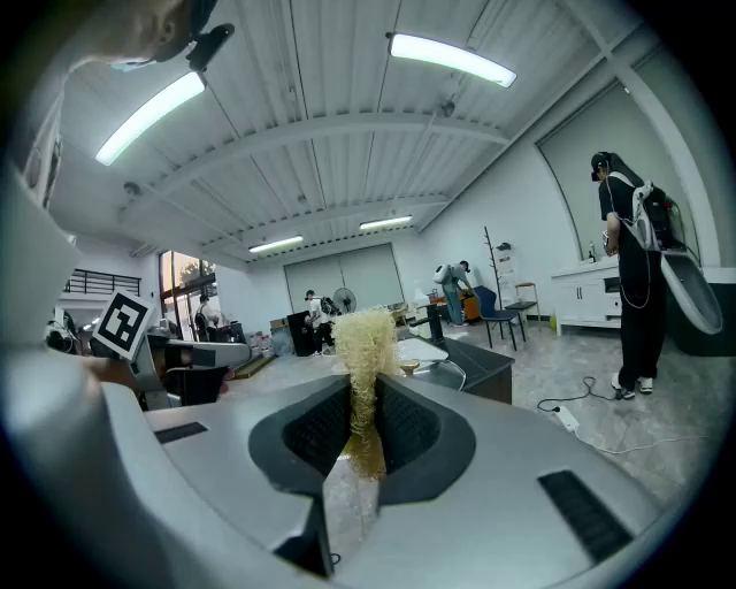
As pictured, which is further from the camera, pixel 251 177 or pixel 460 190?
pixel 460 190

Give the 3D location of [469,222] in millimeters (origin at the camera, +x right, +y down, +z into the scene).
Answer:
(2165, -1415, 3209)

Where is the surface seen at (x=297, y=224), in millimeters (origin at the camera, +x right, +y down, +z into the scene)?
(-1406, -1315, 3260)

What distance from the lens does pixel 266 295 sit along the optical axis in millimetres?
4604

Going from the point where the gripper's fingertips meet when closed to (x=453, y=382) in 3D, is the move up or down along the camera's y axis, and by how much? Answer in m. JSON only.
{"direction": "down", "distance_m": 0.213}

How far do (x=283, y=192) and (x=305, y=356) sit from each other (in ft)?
11.747

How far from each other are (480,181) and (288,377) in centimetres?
505.8

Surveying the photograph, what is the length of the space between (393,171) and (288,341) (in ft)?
15.407

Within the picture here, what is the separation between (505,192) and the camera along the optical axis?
7.230ft

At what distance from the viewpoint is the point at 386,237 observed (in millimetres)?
5000

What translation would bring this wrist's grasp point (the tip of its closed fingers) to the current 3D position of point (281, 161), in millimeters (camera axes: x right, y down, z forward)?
(-1084, -1690, 1680)

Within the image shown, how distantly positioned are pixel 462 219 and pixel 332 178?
2816 mm

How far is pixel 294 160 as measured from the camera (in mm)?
1844

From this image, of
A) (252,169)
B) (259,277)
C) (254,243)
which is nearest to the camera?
(252,169)

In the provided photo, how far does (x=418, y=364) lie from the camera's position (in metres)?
0.471

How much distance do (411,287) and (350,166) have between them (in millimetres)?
3567

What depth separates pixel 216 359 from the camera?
0.157 metres

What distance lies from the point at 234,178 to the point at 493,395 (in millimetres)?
3129

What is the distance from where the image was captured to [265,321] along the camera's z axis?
4.575 meters

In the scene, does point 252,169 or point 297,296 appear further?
point 297,296

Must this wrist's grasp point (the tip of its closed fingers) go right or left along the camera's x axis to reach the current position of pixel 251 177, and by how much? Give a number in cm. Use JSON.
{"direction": "left", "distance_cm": 156.9}

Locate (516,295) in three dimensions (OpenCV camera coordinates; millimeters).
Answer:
(2281, 80, 2157)

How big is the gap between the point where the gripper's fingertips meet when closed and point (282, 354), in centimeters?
525.9

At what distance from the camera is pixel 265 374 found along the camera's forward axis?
3.059 meters

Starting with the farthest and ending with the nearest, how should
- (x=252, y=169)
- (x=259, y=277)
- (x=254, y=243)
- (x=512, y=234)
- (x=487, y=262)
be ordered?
(x=259, y=277) > (x=254, y=243) > (x=487, y=262) > (x=512, y=234) > (x=252, y=169)

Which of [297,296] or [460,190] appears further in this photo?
[297,296]

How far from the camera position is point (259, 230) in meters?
3.189
